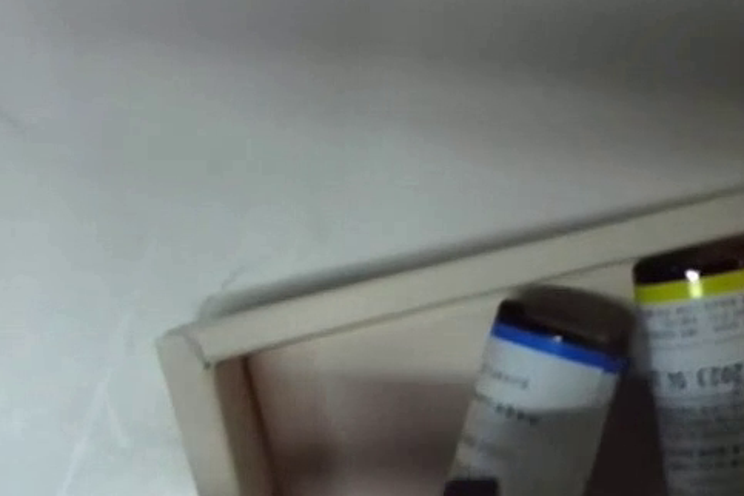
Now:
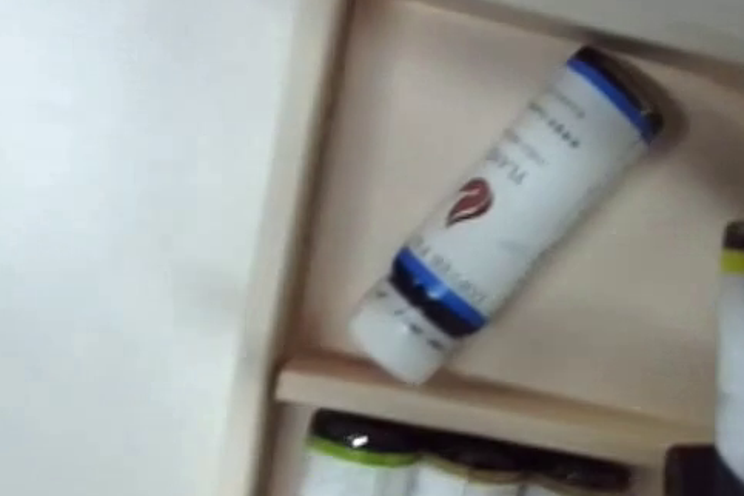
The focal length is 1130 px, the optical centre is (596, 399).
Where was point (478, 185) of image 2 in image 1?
out of view
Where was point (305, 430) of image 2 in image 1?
out of view
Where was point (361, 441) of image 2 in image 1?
out of view
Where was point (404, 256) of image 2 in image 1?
out of view
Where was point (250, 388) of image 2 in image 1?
out of view
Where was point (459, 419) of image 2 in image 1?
out of view
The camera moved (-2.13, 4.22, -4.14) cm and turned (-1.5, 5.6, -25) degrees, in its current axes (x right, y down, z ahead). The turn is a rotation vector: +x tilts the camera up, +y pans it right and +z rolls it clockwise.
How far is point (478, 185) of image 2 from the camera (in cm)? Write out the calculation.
Same point in image 1: out of view, so can't triangulate
Depth ~ 22.7 cm
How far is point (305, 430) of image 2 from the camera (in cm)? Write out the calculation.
Same point in image 1: out of view, so can't triangulate
Depth ~ 25.0 cm
